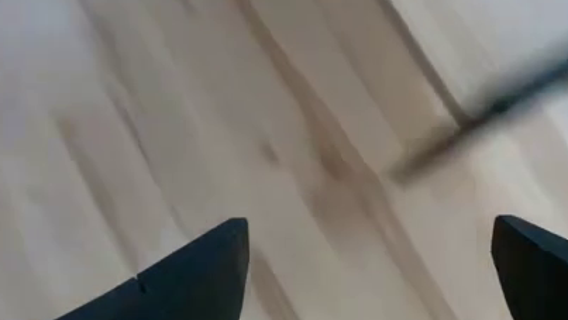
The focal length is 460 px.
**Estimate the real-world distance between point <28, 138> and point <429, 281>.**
31.3cm

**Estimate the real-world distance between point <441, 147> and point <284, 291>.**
16.6cm

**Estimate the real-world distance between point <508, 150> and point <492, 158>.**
1.6cm

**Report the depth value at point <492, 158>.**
35.8cm

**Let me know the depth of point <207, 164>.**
35.3cm

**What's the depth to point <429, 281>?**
33.6cm

